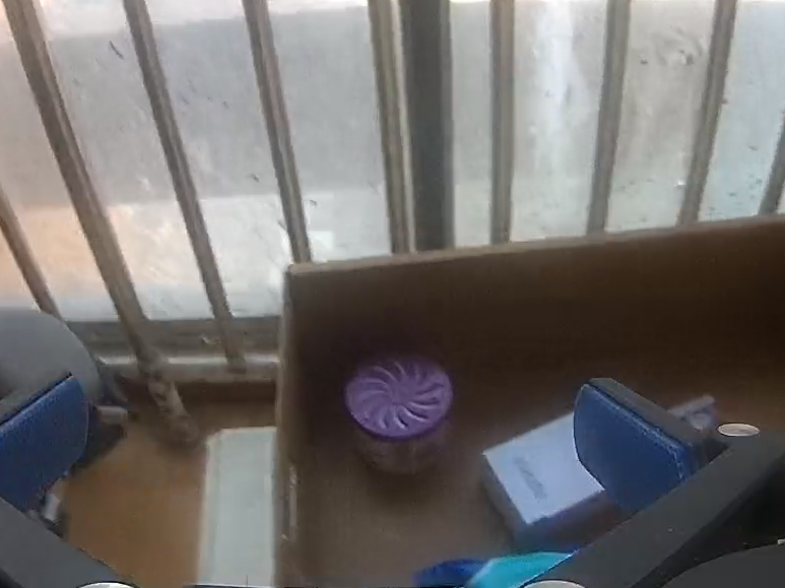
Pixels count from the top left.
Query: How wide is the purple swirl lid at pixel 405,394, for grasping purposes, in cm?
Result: 6.5 cm
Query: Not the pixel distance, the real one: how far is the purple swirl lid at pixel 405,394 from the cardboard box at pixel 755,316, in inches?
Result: 10.6 in
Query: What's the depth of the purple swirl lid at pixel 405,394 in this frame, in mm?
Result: 450 mm
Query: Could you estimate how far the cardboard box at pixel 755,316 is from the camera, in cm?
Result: 48.3 cm
